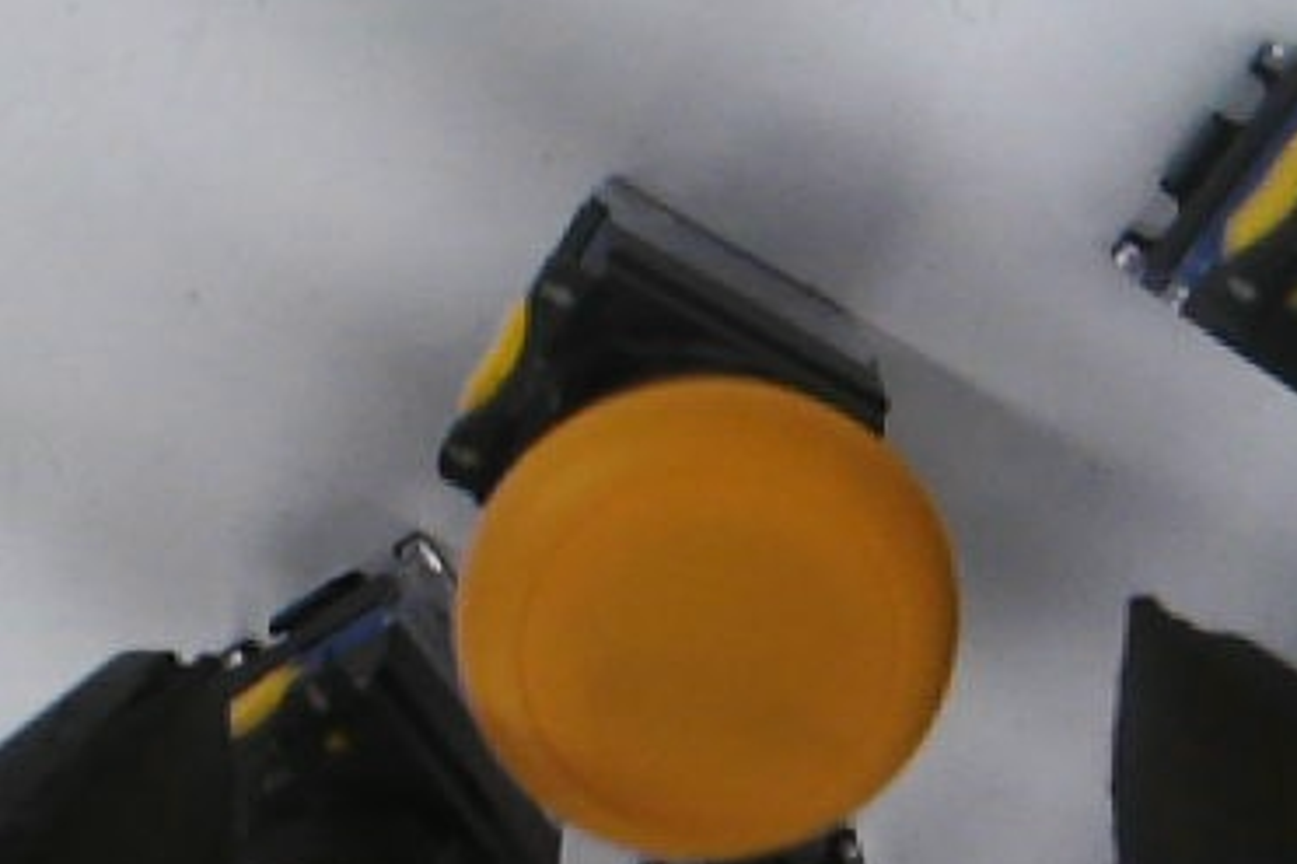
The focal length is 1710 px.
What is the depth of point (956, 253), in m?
0.200
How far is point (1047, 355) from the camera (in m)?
0.204
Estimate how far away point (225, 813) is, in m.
0.118
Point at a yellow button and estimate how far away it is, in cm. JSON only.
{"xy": [711, 575], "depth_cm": 12.8}
